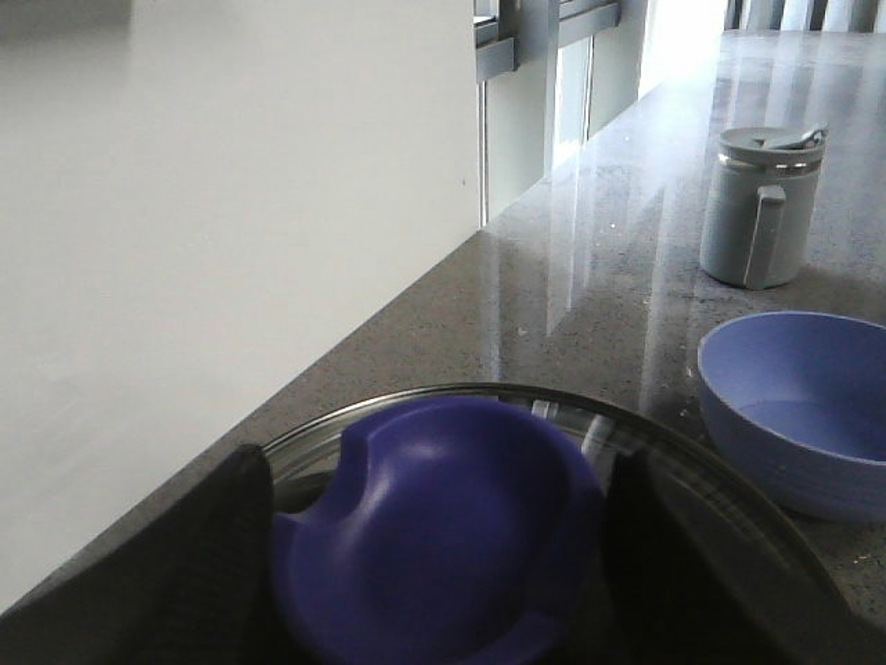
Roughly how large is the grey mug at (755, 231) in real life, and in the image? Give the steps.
Real size ≈ 14.2 cm
Edge pixels: (745, 288), (774, 128)
Size in the image = √((774 - 745)² + (288 - 128)²) = 163 px
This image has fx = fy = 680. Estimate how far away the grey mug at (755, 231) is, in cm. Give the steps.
Distance = focal length · real size / size in the image = 680 · 14.2 / 163 = 59.2 cm
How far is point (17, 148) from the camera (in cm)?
29.5
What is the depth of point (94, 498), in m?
0.369
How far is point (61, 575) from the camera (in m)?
0.351
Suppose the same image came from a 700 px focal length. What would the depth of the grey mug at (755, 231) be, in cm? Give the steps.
Distance = focal length · real size / size in the image = 700 · 14.2 / 163 = 61.0 cm
